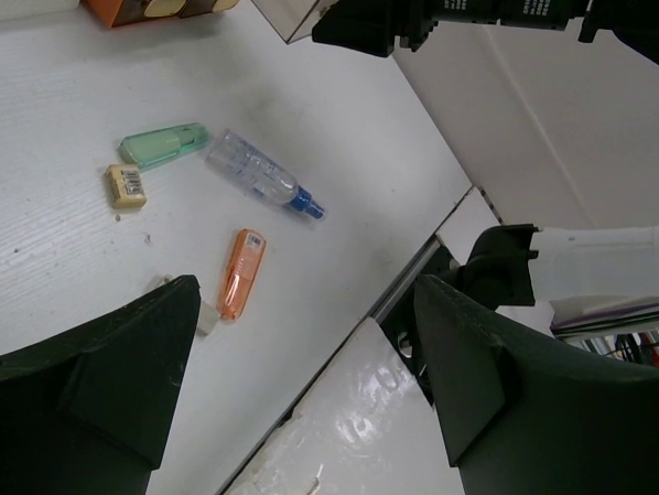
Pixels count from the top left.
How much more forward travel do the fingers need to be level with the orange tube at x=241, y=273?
5.0 in.
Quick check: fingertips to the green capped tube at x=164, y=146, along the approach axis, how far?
8.2 in.
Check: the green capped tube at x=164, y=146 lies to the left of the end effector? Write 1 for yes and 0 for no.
1
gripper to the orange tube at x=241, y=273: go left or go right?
Left.
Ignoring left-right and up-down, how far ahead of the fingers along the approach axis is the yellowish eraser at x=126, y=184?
6.2 in.
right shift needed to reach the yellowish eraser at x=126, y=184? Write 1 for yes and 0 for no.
0
